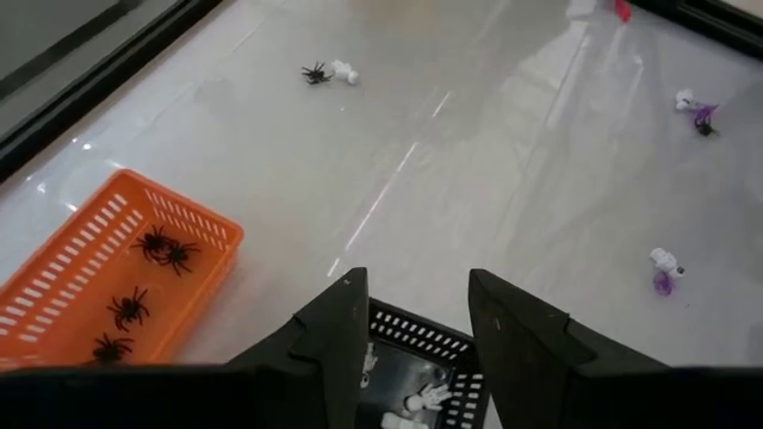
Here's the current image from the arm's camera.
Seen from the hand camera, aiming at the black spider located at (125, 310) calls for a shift down.
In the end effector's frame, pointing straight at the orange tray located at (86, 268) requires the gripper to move down.
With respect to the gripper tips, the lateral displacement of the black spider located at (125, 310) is 21.4 cm left.
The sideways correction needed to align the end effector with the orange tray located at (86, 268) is 24.2 cm left.
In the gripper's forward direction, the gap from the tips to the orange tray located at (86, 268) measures 16.7 cm.
